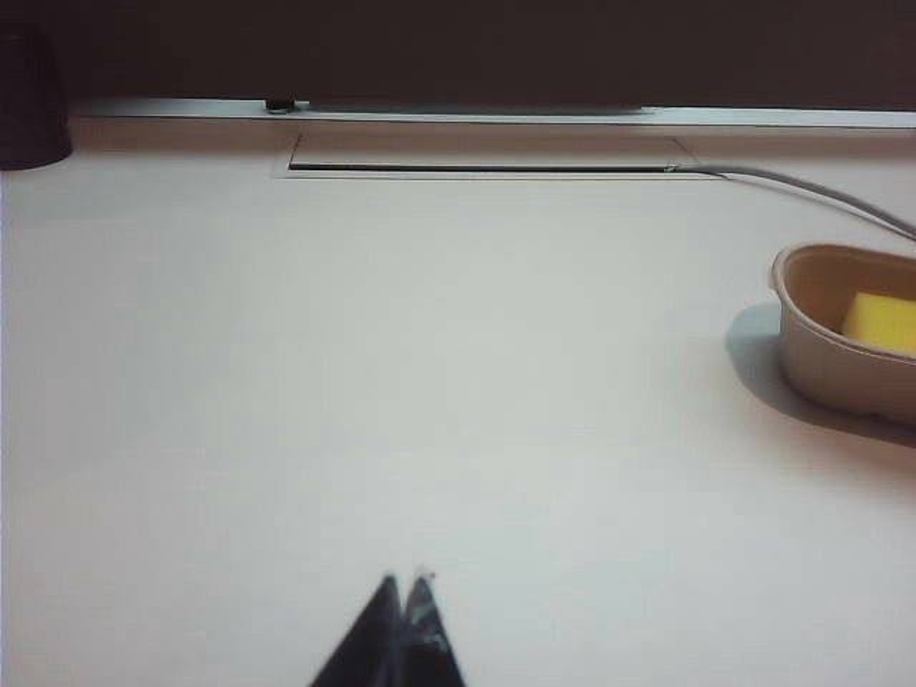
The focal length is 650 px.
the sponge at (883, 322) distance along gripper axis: 230 millimetres
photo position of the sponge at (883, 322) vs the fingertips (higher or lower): higher
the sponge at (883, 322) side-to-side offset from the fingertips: 214 millimetres right
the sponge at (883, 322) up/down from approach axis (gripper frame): 70 millimetres down
